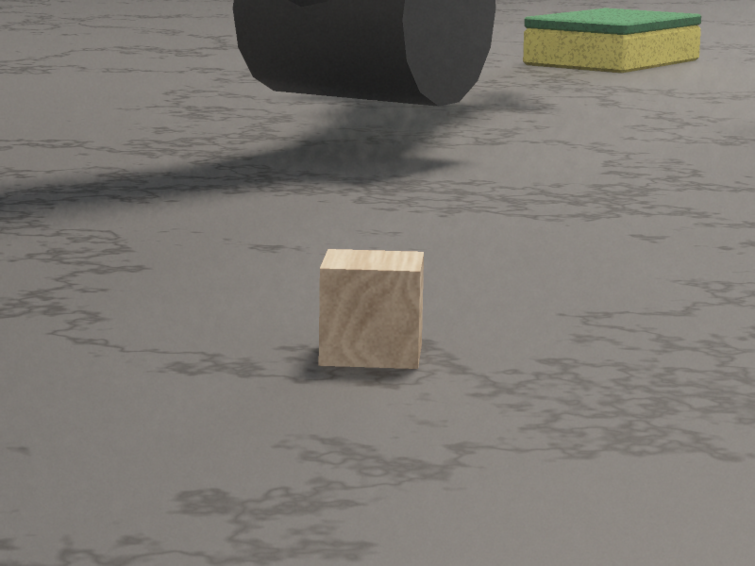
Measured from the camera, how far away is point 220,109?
0.86 m

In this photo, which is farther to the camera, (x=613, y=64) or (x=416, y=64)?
(x=613, y=64)

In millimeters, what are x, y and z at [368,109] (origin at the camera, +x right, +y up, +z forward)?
(-4, 76, 870)

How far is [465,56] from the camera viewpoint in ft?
2.34

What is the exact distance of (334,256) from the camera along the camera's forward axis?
0.44 m

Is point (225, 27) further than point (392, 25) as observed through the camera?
Yes

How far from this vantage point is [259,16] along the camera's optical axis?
27.73 inches

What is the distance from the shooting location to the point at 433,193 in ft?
2.15

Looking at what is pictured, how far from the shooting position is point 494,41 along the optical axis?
1.21 m

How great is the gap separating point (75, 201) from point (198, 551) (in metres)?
0.33

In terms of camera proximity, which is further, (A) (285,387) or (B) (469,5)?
(B) (469,5)

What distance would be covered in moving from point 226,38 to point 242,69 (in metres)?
0.18

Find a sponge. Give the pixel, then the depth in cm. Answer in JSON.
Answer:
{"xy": [612, 40], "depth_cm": 103.9}

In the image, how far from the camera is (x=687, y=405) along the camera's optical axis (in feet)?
1.33

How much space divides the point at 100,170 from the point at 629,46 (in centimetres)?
42.7

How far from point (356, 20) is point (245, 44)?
50 millimetres

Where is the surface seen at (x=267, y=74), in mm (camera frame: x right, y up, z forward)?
(-40, 76, 720)

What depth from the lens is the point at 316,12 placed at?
691 mm
